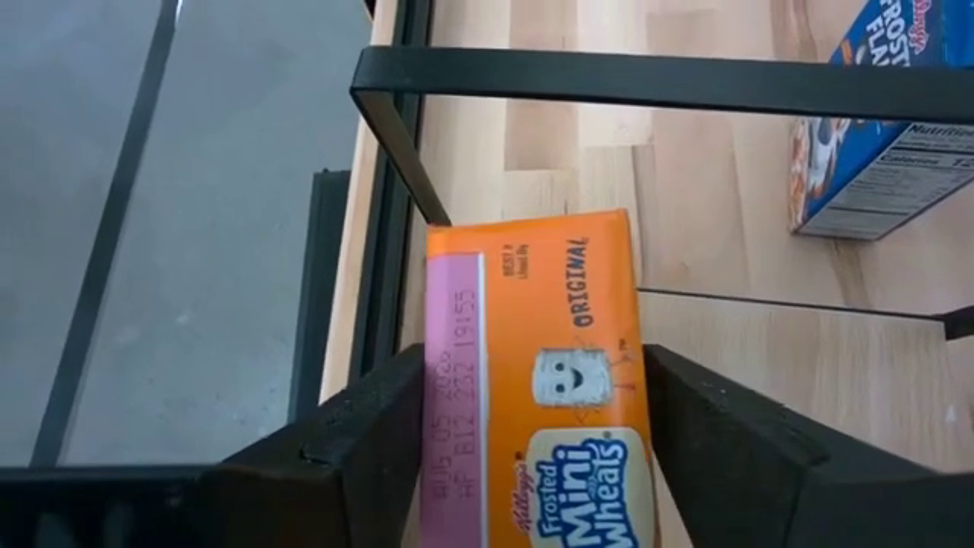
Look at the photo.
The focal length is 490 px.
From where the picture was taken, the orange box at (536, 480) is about three inches away.
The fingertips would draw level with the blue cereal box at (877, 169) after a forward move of four inches.
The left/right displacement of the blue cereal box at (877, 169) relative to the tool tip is six inches right.
